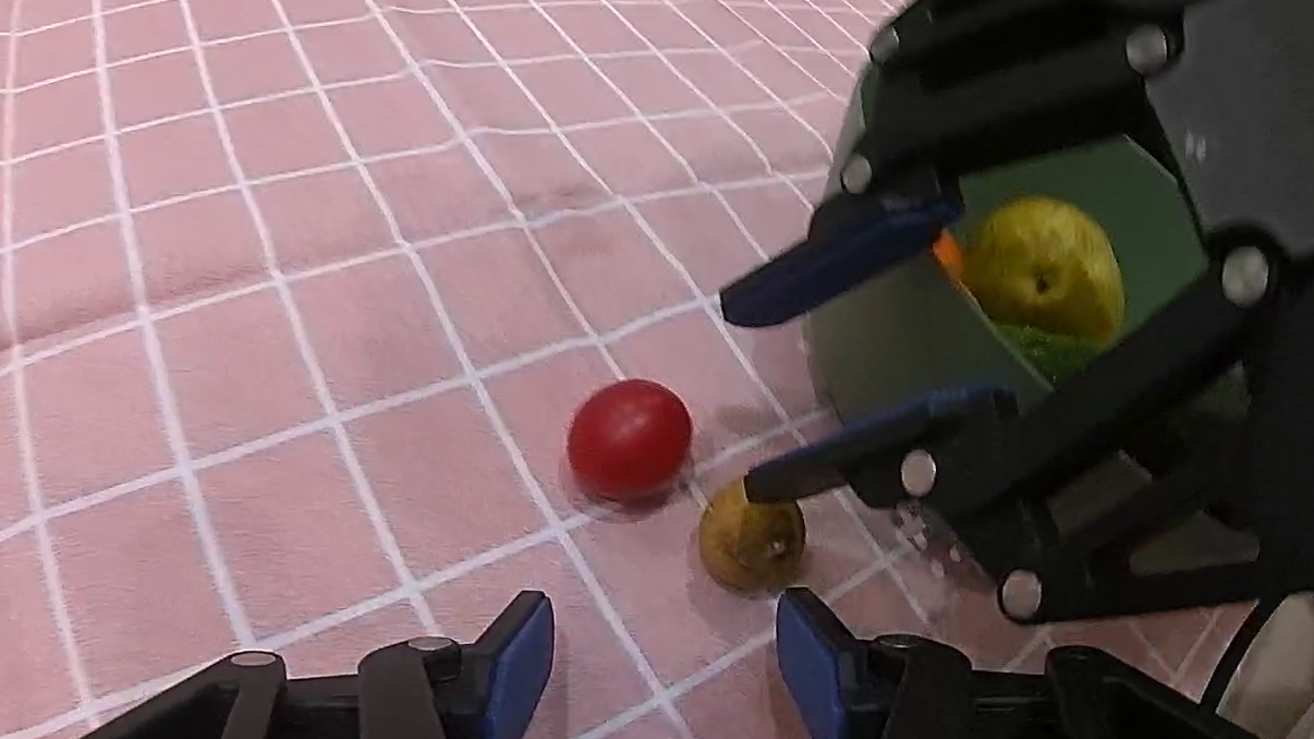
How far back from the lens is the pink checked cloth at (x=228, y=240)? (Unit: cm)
20.7
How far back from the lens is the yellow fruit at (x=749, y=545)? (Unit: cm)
18.6
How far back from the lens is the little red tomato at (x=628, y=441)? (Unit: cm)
19.0
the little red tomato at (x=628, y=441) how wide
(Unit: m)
0.030
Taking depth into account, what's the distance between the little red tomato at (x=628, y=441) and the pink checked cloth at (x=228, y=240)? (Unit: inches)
5.2
